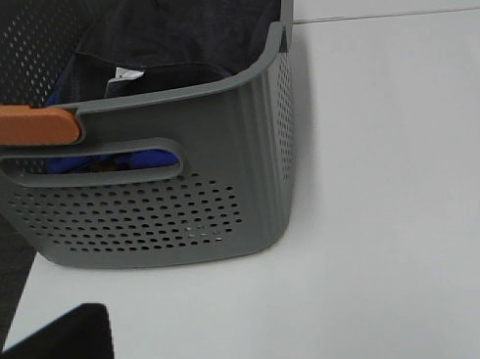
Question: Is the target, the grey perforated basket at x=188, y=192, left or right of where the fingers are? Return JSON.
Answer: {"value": "left"}

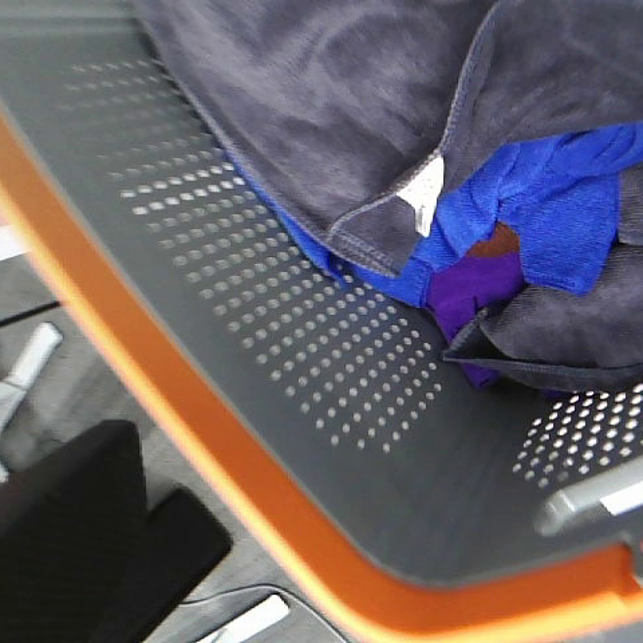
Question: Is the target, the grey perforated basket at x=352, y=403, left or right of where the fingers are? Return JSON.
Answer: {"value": "left"}

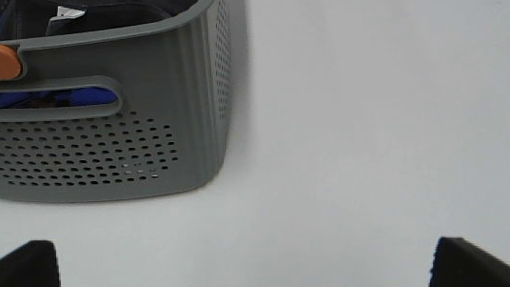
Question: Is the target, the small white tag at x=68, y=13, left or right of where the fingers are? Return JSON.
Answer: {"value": "left"}

